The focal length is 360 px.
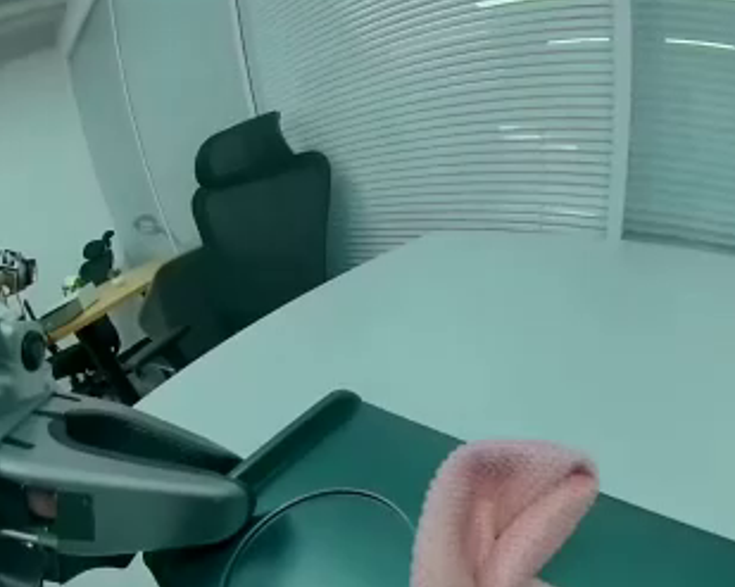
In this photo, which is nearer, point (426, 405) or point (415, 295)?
point (426, 405)

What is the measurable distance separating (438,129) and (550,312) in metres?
0.616

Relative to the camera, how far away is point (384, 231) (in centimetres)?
107.2

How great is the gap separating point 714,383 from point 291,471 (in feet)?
1.107

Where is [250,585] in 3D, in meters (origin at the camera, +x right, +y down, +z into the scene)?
(-0.054, 0.107, 0.114)

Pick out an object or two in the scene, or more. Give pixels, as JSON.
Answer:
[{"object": "glass wall", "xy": [676, 34]}]

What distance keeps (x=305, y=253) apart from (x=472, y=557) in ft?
3.605

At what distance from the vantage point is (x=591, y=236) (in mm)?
673

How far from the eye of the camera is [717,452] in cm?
15.0

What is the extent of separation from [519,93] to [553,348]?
0.621 metres

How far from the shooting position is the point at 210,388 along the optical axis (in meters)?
0.438

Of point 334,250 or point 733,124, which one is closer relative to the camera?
point 733,124

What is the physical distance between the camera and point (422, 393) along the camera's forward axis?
0.999ft

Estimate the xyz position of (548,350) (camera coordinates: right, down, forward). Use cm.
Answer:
(17.2, 4.9, 31.7)

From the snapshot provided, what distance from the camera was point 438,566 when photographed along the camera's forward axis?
0.216 ft

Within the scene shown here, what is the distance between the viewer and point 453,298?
491 millimetres

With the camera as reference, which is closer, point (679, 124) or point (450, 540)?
point (450, 540)

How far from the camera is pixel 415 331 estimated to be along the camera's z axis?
42.4cm
